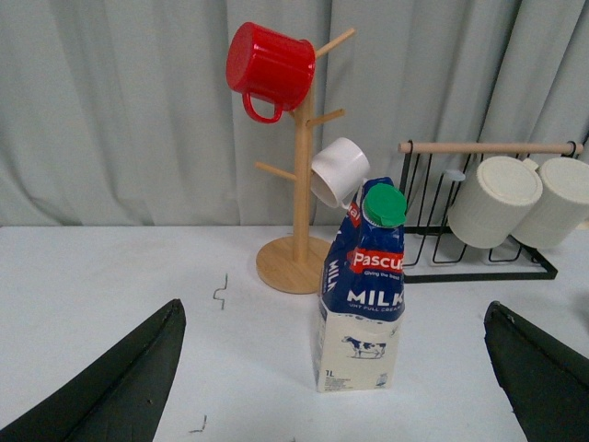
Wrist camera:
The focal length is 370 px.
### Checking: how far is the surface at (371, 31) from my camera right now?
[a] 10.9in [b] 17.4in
[b]

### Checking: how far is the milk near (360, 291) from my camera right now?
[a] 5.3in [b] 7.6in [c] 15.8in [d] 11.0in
[d]

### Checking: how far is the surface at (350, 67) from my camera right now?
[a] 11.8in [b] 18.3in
[b]

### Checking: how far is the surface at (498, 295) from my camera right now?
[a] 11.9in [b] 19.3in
[b]

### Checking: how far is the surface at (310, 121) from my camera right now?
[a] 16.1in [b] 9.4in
[a]

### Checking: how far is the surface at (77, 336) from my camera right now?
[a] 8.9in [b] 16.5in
[b]

